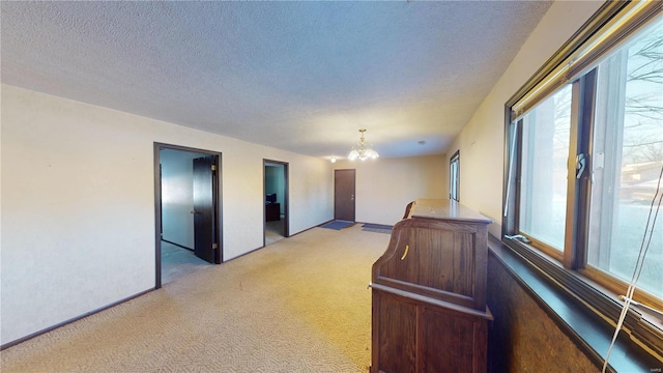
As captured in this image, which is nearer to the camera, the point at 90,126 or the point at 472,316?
the point at 472,316

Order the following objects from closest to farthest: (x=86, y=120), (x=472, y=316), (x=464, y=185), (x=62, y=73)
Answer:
(x=472, y=316), (x=62, y=73), (x=86, y=120), (x=464, y=185)

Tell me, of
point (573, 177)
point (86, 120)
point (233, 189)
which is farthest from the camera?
point (233, 189)

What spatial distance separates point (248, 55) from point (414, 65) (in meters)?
1.16

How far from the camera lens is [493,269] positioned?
1.46m

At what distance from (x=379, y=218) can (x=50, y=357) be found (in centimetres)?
642

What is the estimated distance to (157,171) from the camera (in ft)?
9.12

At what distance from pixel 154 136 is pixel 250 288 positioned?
7.76ft

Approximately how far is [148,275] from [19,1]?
9.26ft

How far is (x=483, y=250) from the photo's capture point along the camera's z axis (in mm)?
1181

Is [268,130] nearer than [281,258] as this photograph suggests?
Yes

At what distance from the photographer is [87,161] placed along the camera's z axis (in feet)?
7.25

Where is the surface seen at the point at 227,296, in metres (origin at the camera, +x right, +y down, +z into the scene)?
(-1.29, 1.37, 2.59)

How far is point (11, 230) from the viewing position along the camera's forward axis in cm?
182

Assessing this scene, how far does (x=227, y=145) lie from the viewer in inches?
147

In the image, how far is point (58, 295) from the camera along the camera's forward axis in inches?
80.5

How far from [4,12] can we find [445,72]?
99.2 inches

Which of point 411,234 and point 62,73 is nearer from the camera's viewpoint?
point 411,234

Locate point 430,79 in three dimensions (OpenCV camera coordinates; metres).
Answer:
(0.80, -0.86, 1.68)

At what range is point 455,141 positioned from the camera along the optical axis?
3900 mm

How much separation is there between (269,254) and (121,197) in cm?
244

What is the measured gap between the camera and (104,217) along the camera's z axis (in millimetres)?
2342

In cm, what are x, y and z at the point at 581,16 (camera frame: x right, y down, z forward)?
(99, -67, 82)
